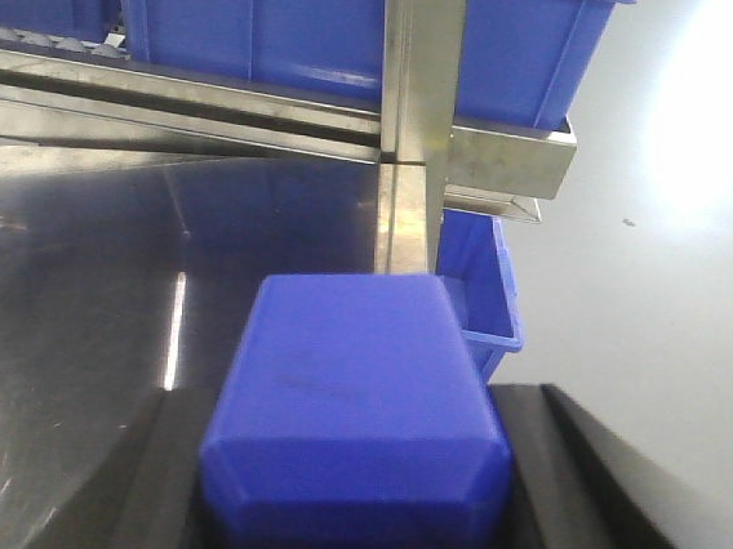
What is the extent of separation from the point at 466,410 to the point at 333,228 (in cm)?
47.0

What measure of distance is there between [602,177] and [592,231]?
1.252 feet

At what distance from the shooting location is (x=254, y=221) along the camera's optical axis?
0.564 m

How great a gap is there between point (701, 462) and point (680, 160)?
57.94 inches

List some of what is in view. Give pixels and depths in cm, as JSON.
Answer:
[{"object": "small blue bin", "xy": [483, 295], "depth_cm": 124.8}]

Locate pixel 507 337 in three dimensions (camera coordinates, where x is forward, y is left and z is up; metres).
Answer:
(1.089, -0.238, -0.105)

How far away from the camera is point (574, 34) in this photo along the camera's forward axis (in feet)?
2.074

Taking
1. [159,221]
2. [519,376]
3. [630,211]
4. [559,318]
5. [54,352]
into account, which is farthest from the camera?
[630,211]

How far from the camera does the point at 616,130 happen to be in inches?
104.48

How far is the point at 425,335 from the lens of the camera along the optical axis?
0.347ft

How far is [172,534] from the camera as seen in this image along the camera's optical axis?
0.246 ft

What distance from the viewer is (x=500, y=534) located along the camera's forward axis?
95 mm

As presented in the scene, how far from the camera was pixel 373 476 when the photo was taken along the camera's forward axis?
0.289 feet

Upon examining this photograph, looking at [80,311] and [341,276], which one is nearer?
[341,276]

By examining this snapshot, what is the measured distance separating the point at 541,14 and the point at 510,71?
61 millimetres

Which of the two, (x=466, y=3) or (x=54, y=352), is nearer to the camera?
(x=54, y=352)

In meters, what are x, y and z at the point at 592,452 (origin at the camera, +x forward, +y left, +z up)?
(0.093, -0.032, -0.025)

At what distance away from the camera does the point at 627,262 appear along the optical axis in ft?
6.405
